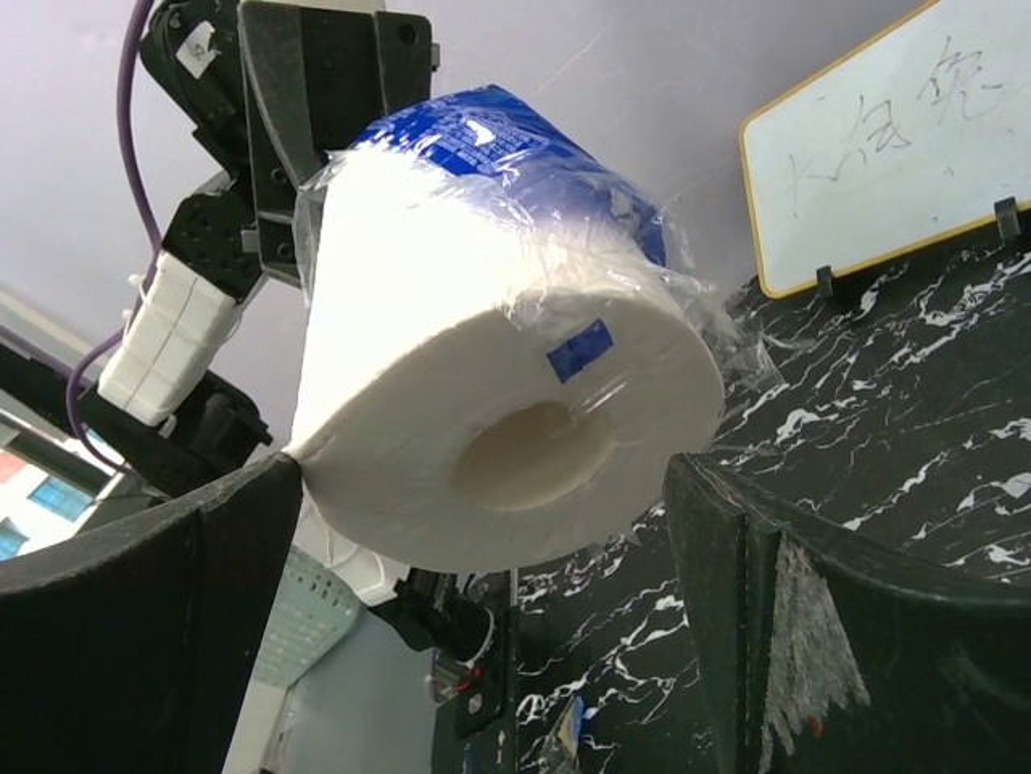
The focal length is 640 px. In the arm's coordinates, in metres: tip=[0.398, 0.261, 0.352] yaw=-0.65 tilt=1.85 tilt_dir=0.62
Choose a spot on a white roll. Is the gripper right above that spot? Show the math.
White roll: at (445, 444)
Going straight down, the gripper lands at: (482, 464)
Error right in the picture: about -0.001 m
Error up in the picture: about -0.001 m
Picture right, in the arm's axes = (cos(yaw), sin(yaw)) = (cos(-0.65), sin(-0.65)) = (0.796, -0.605)
Picture up, in the arm's axes = (-sin(yaw), cos(yaw)) = (0.605, 0.796)
Move = error right * picture right + error up * picture up = -0.001 * (0.796, -0.605) + (-0.001) * (0.605, 0.796) = (-0.001, 0.000) m
Goal = tip + move = (0.398, 0.261) + (-0.001, 0.000) = (0.397, 0.261) m
Length of the move = sqrt((-0.001)^2 + 0.000^2) = 0.001 m
Lined up (within 0.02 m)? 0.001 < 0.02, so yes
